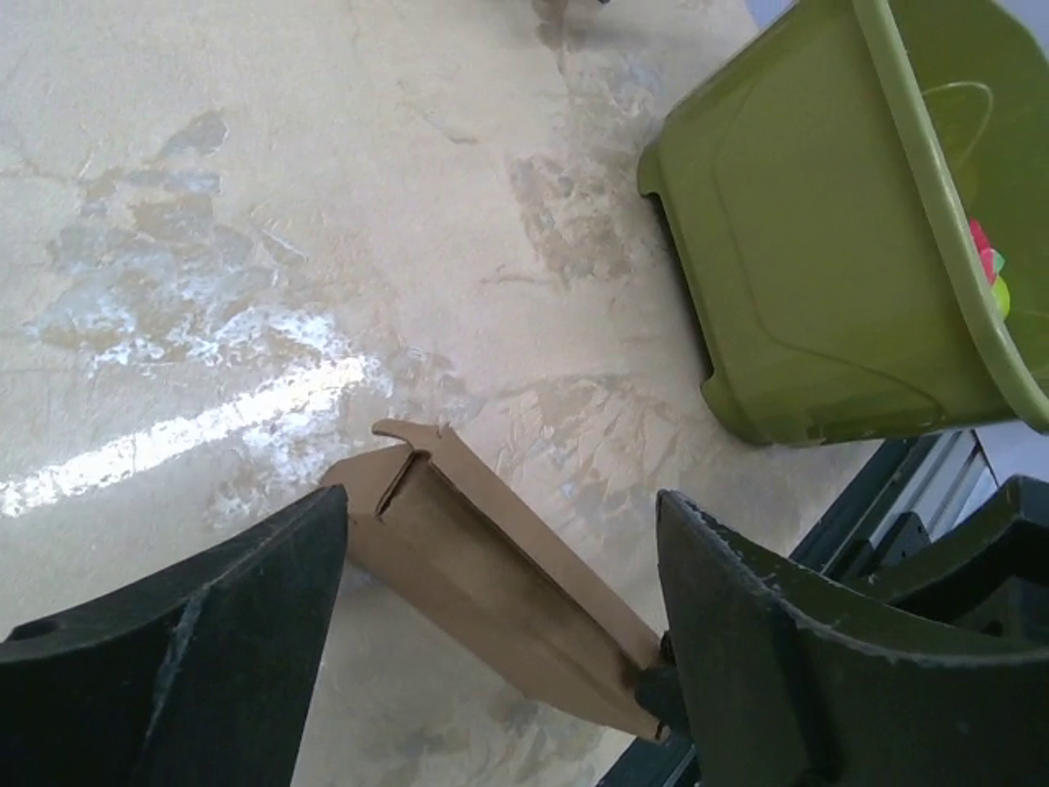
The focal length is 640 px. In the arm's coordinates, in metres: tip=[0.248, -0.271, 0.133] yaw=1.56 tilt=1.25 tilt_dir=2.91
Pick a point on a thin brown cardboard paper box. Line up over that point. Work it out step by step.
Thin brown cardboard paper box: pixel (443, 532)
Spot straight below the gripper: (416, 527)
Gap right in the image ≈ 0.008 m
Gap up in the image ≈ -0.001 m
Image right, in the arm's axes = (cos(yaw), sin(yaw)) = (cos(1.56), sin(1.56)) = (0.011, 1.000)
Image up, in the arm's axes = (-sin(yaw), cos(yaw)) = (-1.000, 0.011)
Move = gap right * image right + gap up * image up = 0.008 * (0.011, 1.000) + (-0.001) * (-1.000, 0.011) = (0.001, 0.008) m
Target = tip + move = (0.248, -0.271) + (0.001, 0.008) = (0.249, -0.263) m
Distance to move = sqrt(0.001^2 + 0.008^2) = 0.008 m
Lined up to begin with (within 0.02 m)? 0.008 < 0.02, so yes
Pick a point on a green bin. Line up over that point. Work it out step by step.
Green bin: pixel (821, 176)
Spot straight below the gripper: (416, 527)
Gap right in the image ≈ 0.186 m
Gap up in the image ≈ 0.182 m
Image right, in the arm's axes = (cos(yaw), sin(yaw)) = (cos(1.56), sin(1.56)) = (0.011, 1.000)
Image up, in the arm's axes = (-sin(yaw), cos(yaw)) = (-1.000, 0.011)
Move = gap right * image right + gap up * image up = 0.186 * (0.011, 1.000) + 0.182 * (-1.000, 0.011) = (-0.180, 0.188) m
Target = tip + move = (0.248, -0.271) + (-0.180, 0.188) = (0.068, -0.083) m
Distance to move = sqrt((-0.180)^2 + 0.188^2) = 0.260 m
Lined up to begin with (within 0.02 m)? 0.260 >= 0.02, so no
